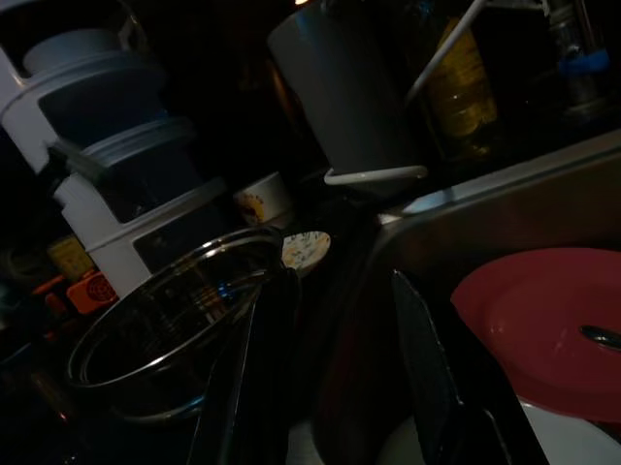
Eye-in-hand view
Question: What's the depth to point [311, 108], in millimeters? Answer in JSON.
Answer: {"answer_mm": 463}

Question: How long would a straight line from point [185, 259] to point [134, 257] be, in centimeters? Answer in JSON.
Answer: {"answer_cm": 18.6}

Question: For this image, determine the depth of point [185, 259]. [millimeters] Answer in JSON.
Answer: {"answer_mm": 357}

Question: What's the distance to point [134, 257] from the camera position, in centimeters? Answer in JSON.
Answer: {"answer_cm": 50.4}

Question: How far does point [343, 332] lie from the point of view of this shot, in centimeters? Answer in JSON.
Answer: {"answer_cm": 30.1}

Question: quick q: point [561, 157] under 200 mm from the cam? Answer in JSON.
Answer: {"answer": false}

